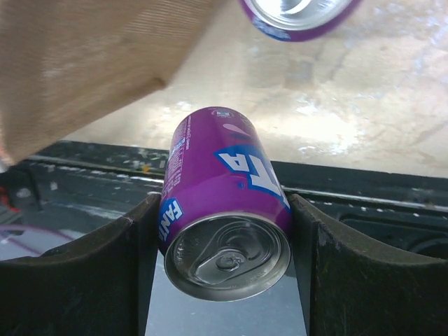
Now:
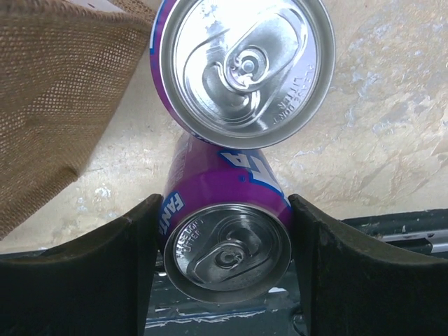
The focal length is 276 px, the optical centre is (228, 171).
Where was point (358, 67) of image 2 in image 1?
[437, 12]
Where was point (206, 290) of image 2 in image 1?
moved
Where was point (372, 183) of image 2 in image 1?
[429, 139]
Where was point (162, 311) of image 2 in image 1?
hidden
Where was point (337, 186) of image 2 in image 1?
[391, 136]
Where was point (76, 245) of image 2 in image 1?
on the gripper
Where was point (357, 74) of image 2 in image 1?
[432, 19]
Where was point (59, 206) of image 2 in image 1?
[150, 112]
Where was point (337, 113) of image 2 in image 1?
[403, 58]
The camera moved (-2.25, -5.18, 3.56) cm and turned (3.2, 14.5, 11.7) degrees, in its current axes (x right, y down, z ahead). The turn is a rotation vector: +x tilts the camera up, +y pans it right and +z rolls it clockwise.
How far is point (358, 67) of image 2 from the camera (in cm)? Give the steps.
In image 1: (437, 12)
Lens distortion: small
Corrected for the turn = (437, 12) rotated by (-3.2, -14.5, -11.7) degrees = (311, 23)
Disparity in x = 311 - 358 = -47 px
Pixels from centre = 311 - 228 = 83 px
Depth = (focal length * move right - pixels from centre * move ahead) / disparity = (276 * (-2.25) - 83 * 3.56) / (-47) = (-621 - 295.48) / (-47) = -916.48 / (-47) = 19.5 cm
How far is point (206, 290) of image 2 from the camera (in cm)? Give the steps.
In image 1: it moved, so can't triangulate
Estimated depth ≈ 12.2 cm
